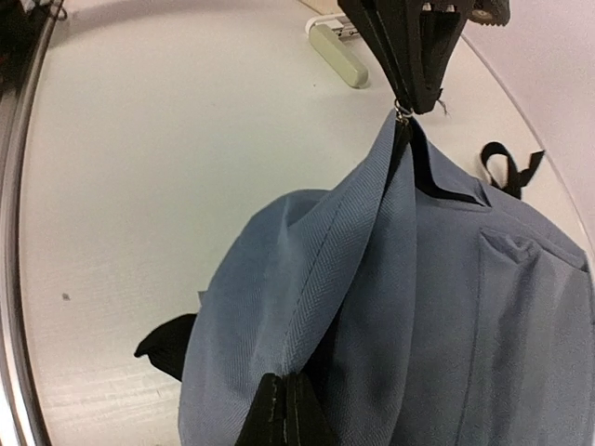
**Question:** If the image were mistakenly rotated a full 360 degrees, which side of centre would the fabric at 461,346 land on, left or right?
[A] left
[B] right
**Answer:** [B] right

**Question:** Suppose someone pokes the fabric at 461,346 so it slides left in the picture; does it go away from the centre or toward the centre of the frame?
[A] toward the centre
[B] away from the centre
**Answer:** [A] toward the centre

